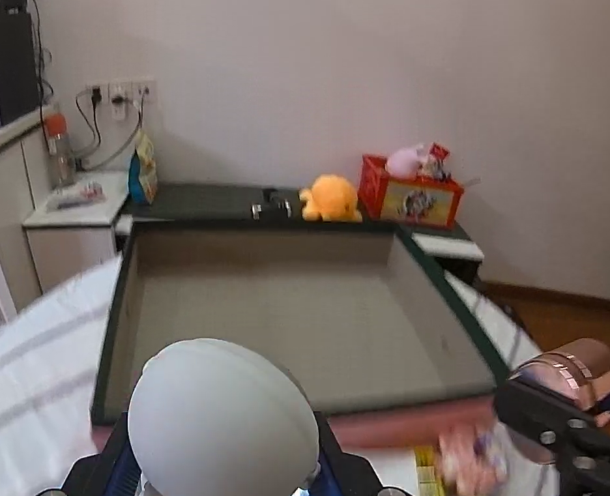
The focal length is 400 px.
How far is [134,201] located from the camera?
1216 mm

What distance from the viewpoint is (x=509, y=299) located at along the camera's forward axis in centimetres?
185.1

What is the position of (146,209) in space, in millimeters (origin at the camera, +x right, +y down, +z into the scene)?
(-488, -131, 1185)

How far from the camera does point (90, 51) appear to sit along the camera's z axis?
1118mm

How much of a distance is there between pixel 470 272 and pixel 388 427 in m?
1.189

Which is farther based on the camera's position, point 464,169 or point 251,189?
point 464,169

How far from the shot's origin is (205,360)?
0.262ft

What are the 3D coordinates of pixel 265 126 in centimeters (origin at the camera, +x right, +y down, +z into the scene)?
(-12.2, -42.8, 136.0)

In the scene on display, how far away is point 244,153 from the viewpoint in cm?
139.8

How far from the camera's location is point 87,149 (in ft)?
4.164

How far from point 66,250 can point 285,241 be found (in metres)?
0.945

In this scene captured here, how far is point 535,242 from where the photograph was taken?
1745 millimetres

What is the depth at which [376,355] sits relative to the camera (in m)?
0.328

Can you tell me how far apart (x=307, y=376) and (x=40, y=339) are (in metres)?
0.226

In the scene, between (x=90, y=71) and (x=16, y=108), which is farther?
(x=90, y=71)

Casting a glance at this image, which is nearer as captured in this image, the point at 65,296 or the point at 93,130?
the point at 65,296

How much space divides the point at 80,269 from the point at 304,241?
0.970 metres

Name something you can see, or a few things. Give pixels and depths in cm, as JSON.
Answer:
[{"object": "round counter", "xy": [19, 386], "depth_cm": 23.0}, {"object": "white figurine", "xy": [224, 431], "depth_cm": 7.2}]
